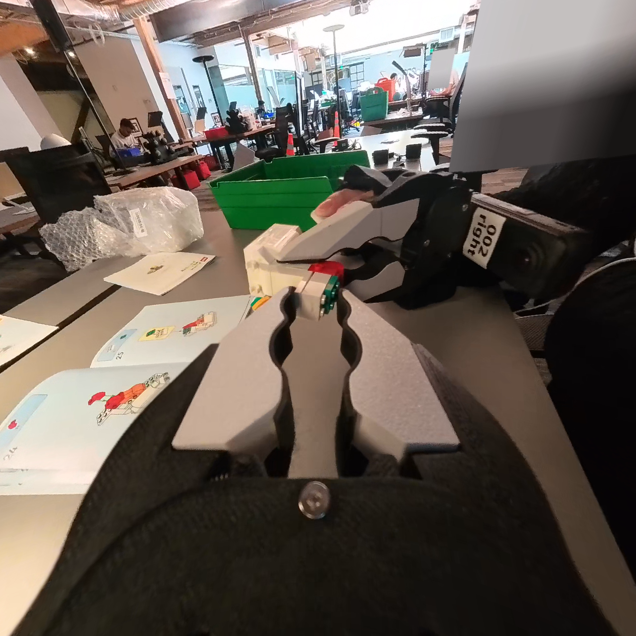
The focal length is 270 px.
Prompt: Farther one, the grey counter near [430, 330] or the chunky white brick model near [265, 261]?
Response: the grey counter

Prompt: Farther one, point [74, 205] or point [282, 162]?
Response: point [74, 205]

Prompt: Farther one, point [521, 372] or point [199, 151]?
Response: point [199, 151]

